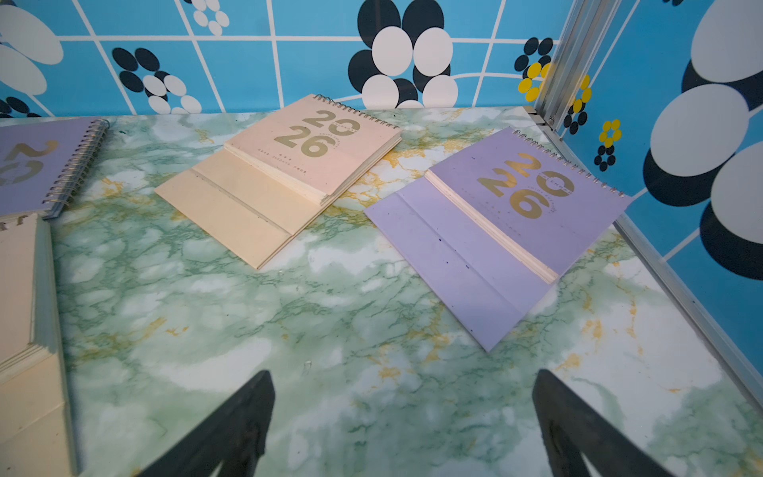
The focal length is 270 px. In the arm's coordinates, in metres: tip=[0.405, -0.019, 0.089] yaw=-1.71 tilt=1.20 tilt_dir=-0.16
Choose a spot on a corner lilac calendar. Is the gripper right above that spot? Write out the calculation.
Corner lilac calendar: pixel (516, 207)
Where the gripper would land: (391, 425)
Offset right in the image ≈ 0.115 m
Offset up in the image ≈ 0.161 m
Image right, in the arm's axes = (cos(yaw), sin(yaw)) = (cos(-1.71), sin(-1.71)) = (-0.139, -0.990)
Image up, in the arm's axes = (-sin(yaw), cos(yaw)) = (0.990, -0.139)
Move = offset right × image right + offset up × image up = 0.115 × (-0.139, -0.990) + 0.161 × (0.990, -0.139) = (0.143, -0.136) m
New position = tip + move = (0.405, -0.019) + (0.143, -0.136) = (0.548, -0.155) m
Distance to move = √(0.143² + (-0.136)²) = 0.197 m
Lined up (within 0.02 m)? 0.197 ≥ 0.02, so no
